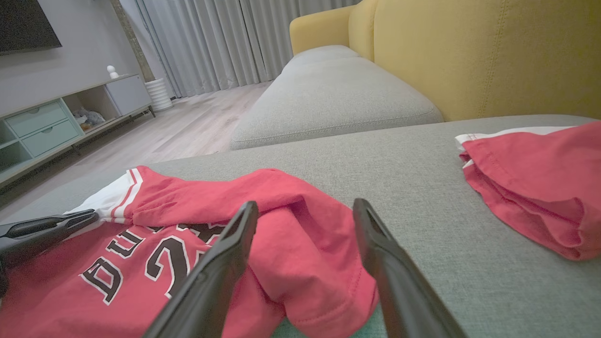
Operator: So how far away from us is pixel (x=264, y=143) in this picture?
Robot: 59.3 centimetres
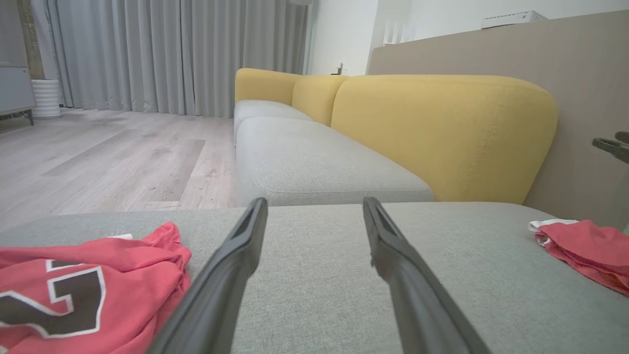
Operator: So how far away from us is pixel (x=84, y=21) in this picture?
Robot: 249.0 centimetres
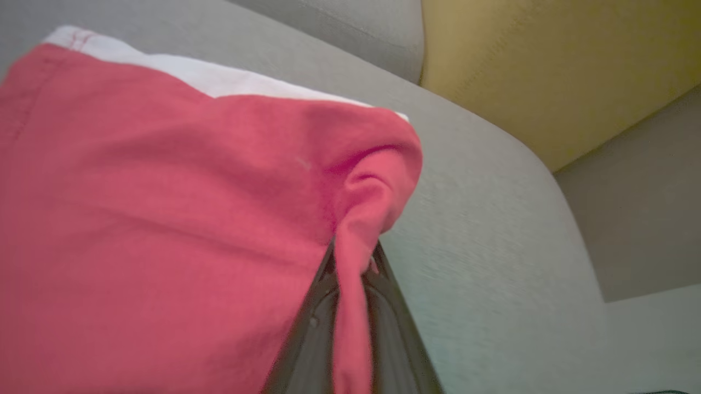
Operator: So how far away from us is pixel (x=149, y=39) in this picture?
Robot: 16.9 centimetres
